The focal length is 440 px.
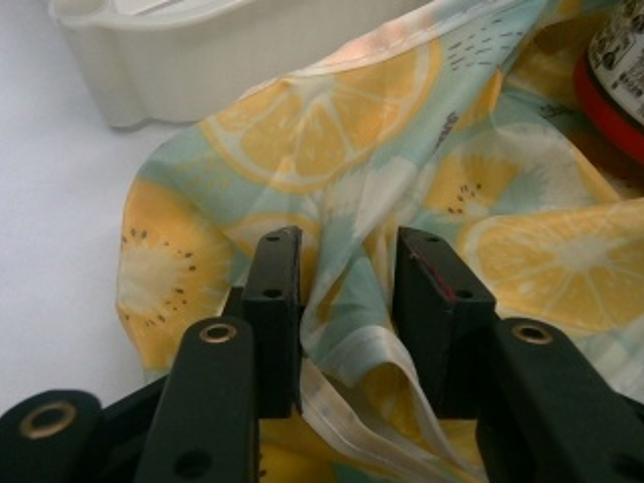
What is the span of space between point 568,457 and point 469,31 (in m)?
0.09

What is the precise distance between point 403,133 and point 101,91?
9.1cm

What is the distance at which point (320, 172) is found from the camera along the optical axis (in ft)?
0.32

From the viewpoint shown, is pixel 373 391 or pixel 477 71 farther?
pixel 477 71

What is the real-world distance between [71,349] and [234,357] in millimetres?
66

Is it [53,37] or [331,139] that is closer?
[331,139]

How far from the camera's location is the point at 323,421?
72 mm

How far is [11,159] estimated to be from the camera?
0.13 m

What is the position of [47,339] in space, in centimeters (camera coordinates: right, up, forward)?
(-6.7, -2.4, 10.3)

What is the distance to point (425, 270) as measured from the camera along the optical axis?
76 mm

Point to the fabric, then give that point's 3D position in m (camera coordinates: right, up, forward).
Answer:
[333,121], at (0.002, 0.027, 0.099)

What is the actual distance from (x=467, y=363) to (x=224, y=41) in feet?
0.34

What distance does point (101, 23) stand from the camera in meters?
0.11

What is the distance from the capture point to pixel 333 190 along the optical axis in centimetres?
9.6

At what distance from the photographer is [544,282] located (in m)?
0.10

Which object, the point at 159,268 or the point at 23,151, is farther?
the point at 23,151

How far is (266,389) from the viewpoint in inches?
2.72

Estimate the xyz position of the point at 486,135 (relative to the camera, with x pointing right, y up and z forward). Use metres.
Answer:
(0.043, 0.028, 0.115)
